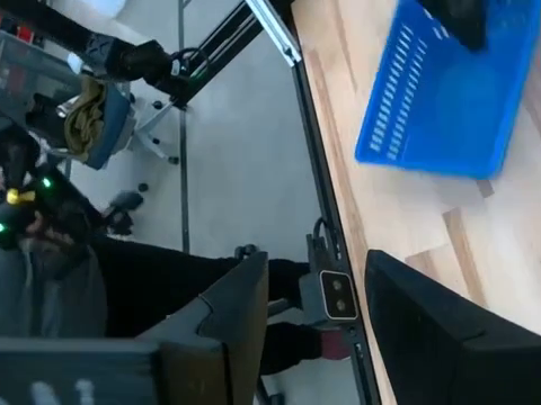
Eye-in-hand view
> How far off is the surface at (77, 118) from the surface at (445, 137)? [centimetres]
325.4 cm
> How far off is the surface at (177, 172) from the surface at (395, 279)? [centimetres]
280.1 cm
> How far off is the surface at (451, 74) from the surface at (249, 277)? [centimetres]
33.4 cm
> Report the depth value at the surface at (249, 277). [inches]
3.4 in
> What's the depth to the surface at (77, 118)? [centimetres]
300.4 cm
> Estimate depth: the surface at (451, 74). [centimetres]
33.4 cm
